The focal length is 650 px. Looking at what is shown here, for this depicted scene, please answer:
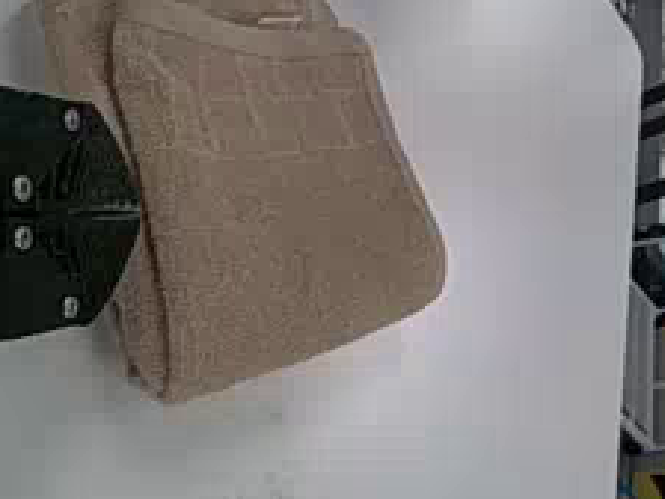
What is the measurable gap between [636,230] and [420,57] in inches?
95.16

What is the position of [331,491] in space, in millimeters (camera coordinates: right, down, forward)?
(0, 120, 330)

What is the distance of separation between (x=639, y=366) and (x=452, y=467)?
2084 millimetres

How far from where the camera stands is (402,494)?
0.36 meters

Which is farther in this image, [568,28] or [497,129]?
[568,28]

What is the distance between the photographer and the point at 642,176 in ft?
9.26

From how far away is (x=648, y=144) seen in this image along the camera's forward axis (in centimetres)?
299.4

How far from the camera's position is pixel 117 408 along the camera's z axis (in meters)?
0.27

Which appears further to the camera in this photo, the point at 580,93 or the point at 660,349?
the point at 660,349

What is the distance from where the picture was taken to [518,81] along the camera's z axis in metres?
0.58

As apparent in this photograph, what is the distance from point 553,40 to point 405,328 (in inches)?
16.37

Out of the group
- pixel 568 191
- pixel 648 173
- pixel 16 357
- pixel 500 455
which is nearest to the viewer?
pixel 16 357

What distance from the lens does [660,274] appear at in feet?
8.38

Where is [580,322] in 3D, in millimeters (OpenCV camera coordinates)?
(207, 60, 534)

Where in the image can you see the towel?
[277,197]

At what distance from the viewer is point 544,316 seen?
0.50 meters

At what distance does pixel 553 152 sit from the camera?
1.924 ft

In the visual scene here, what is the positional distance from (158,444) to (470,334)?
0.764 feet
